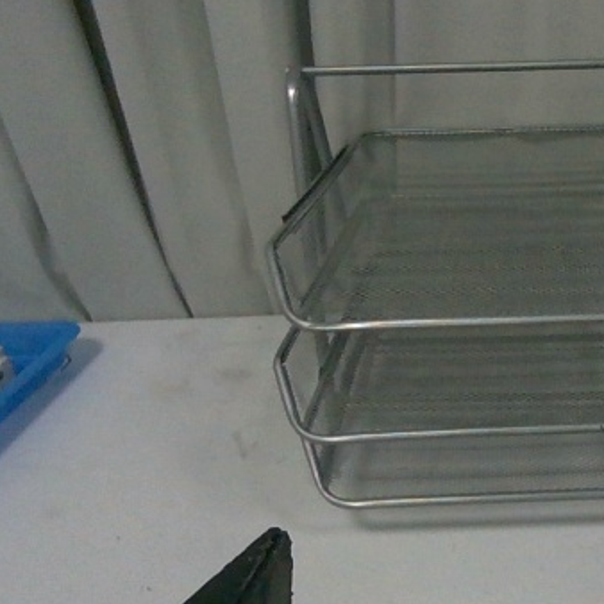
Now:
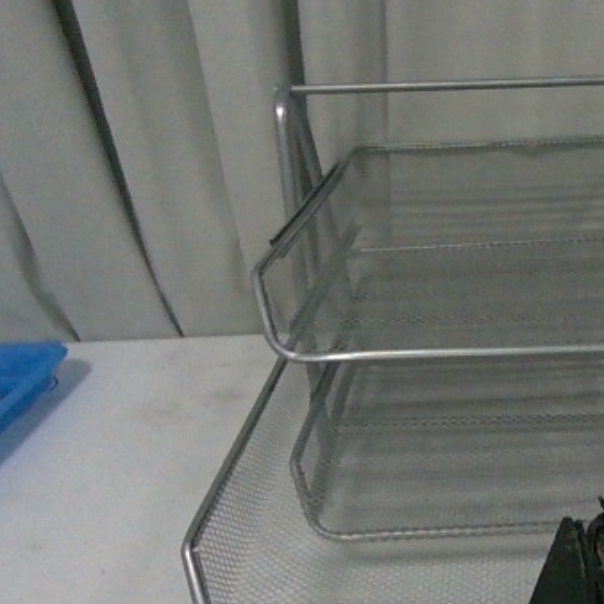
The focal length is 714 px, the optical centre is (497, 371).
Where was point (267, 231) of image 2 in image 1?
[278, 211]
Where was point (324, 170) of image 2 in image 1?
[333, 152]
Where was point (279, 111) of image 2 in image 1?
[290, 92]
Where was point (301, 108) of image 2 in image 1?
[311, 89]
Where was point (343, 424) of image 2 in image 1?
[351, 399]
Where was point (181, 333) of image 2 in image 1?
[191, 313]
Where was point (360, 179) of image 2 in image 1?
[367, 163]
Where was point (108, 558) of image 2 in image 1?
[122, 525]
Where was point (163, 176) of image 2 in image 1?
[175, 158]
